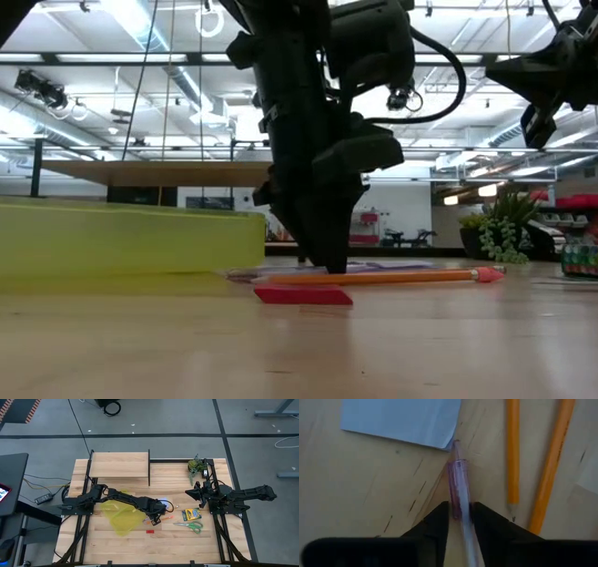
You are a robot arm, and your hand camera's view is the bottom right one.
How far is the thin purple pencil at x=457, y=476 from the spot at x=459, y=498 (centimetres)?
1.3 centimetres
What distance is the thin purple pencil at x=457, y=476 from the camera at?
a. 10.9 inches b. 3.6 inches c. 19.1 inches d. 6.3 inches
b.
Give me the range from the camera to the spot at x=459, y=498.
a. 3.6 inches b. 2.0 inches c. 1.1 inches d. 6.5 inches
a.
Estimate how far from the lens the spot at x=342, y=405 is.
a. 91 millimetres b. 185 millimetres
a.
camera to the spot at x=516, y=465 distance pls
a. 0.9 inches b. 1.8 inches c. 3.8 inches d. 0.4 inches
c.
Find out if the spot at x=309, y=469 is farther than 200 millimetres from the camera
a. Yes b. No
b.
